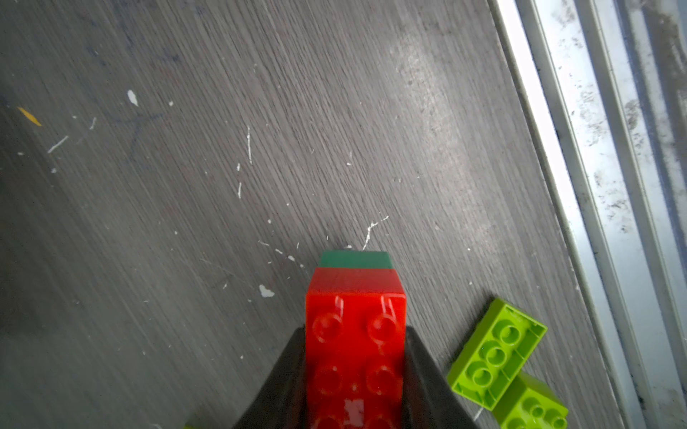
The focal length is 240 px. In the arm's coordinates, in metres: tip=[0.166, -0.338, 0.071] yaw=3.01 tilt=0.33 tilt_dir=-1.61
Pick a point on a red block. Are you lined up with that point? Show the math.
Red block: at (354, 300)
Where the gripper would land: (350, 342)
Error right in the picture ≈ 0.002 m
Error up in the picture ≈ 0.028 m
Picture right, in the arm's axes = (cos(yaw), sin(yaw)) = (cos(3.01), sin(3.01)) = (-0.991, 0.131)
Picture up, in the arm's axes = (-sin(yaw), cos(yaw)) = (-0.131, -0.991)
Move = error right * picture right + error up * picture up = 0.002 * (-0.991, 0.131) + 0.028 * (-0.131, -0.991) = (-0.006, -0.027) m
Target = tip + move = (0.166, -0.338) + (-0.006, -0.027) = (0.160, -0.365) m
Length of the move = sqrt((-0.006)^2 + (-0.027)^2) = 0.028 m
Lined up (within 0.02 m)? 0.028 >= 0.02, so no
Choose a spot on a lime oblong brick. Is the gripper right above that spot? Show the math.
Lime oblong brick: at (504, 340)
Where the gripper would land: (350, 342)
Error right in the picture ≈ 0.098 m
Error up in the picture ≈ -0.038 m
Picture right, in the arm's axes = (cos(yaw), sin(yaw)) = (cos(3.01), sin(3.01)) = (-0.991, 0.131)
Picture up, in the arm's axes = (-sin(yaw), cos(yaw)) = (-0.131, -0.991)
Move = error right * picture right + error up * picture up = 0.098 * (-0.991, 0.131) + (-0.038) * (-0.131, -0.991) = (-0.092, 0.050) m
Target = tip + move = (0.166, -0.338) + (-0.092, 0.050) = (0.074, -0.288) m
Length of the move = sqrt((-0.092)^2 + 0.050^2) = 0.105 m
Lined up (within 0.02 m)? 0.105 >= 0.02, so no
